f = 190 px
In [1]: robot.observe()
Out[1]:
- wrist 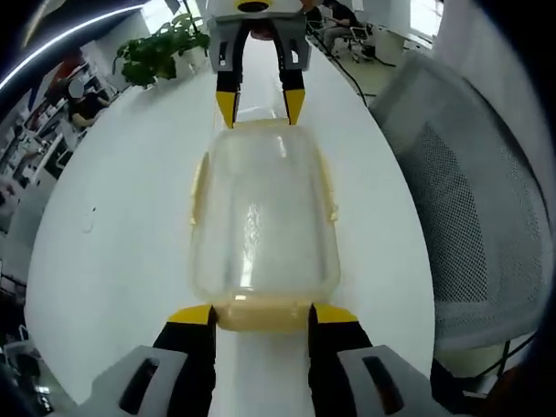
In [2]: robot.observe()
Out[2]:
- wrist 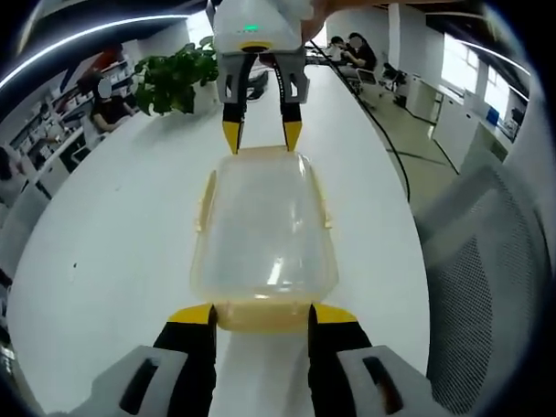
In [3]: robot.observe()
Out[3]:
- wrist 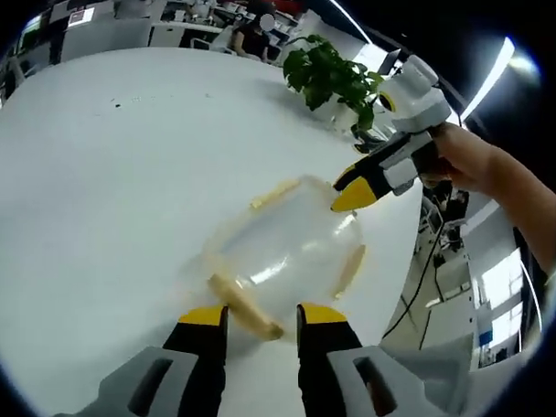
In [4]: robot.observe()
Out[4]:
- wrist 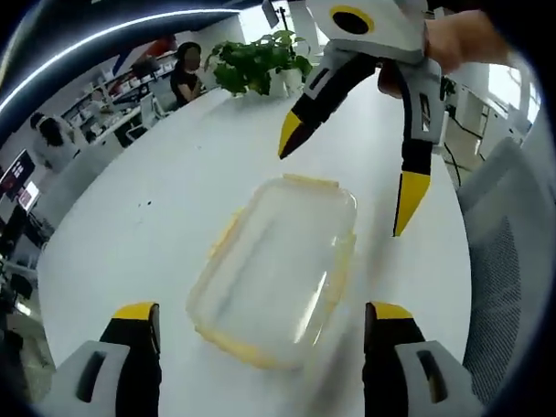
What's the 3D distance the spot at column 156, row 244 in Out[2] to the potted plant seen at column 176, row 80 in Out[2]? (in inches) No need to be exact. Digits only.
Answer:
18
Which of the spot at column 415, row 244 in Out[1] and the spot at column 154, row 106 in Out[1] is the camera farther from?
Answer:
spot at column 154, row 106 in Out[1]
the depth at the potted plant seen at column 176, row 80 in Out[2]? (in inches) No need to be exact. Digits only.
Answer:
16
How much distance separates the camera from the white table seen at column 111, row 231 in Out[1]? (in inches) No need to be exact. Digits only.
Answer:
10
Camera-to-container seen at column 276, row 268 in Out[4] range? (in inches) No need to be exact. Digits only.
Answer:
9
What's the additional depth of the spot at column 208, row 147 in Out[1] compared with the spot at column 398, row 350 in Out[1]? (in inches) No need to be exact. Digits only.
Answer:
7
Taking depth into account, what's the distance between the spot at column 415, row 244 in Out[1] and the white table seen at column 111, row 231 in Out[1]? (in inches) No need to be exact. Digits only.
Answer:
19
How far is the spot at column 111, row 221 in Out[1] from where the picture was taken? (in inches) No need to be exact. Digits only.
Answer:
10
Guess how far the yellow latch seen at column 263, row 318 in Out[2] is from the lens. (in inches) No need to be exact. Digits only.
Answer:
4
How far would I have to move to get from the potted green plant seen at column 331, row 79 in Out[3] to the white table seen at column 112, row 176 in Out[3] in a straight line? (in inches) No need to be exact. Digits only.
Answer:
22
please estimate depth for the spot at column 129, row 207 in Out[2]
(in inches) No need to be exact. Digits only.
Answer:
12
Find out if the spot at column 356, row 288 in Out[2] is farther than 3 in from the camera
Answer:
yes
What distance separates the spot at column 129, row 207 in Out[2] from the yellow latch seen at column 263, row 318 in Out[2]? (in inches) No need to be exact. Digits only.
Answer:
14
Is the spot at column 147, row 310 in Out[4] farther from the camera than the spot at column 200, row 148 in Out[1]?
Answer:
no
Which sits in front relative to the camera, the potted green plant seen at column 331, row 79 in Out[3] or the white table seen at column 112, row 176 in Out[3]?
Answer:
white table
